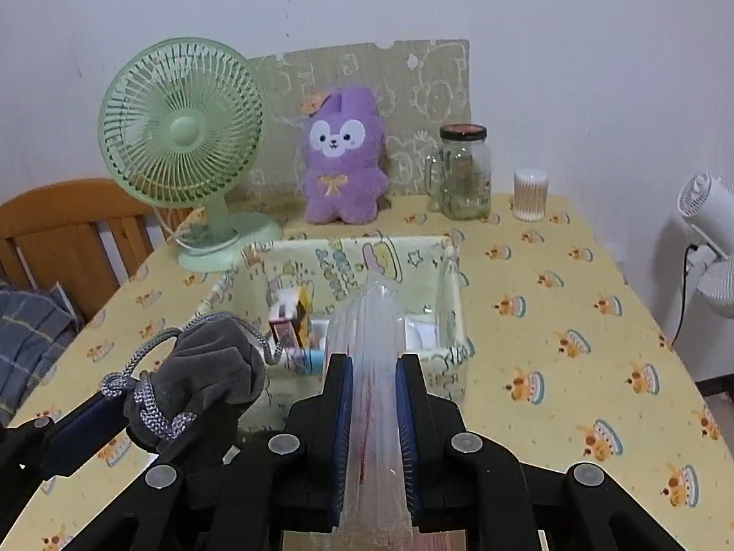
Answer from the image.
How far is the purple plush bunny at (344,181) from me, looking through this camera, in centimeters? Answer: 60.0 centimeters
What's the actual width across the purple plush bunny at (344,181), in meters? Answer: 0.120 meters
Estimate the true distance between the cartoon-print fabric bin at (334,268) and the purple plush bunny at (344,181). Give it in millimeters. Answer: 263 millimeters
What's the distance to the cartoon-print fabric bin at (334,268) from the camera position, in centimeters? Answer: 37.3 centimeters
